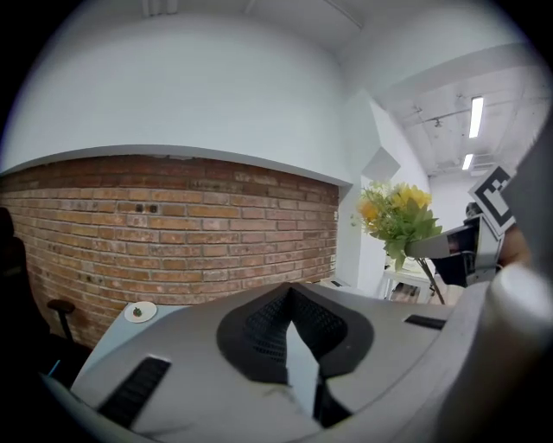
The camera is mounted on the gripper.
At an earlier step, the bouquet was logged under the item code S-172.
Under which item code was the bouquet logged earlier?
S-172
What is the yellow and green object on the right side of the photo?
It is a bunch of yellow flowers with green foliage.
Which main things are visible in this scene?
Flowers, a wall, a dark chair, a gripper, a table and ceiling lights.
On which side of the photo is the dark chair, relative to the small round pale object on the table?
The dark chair is to the left of the small round pale object.
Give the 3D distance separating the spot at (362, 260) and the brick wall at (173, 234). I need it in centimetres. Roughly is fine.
101
